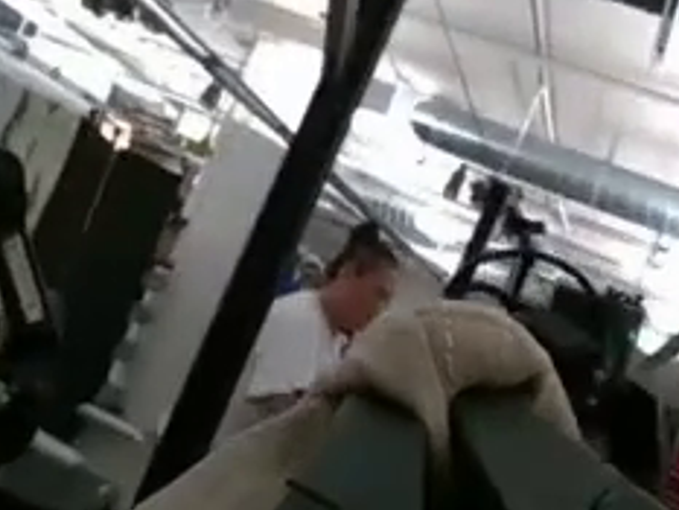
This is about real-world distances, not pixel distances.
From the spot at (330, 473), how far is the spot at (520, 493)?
about 1.5 cm
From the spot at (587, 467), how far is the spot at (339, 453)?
about 2.0 cm
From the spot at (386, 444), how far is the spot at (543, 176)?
about 443.0 cm
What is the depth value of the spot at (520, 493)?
about 7.3 cm
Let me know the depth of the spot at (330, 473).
about 7.6 cm
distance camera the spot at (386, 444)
about 8.2 cm
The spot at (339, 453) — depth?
about 8.0 cm
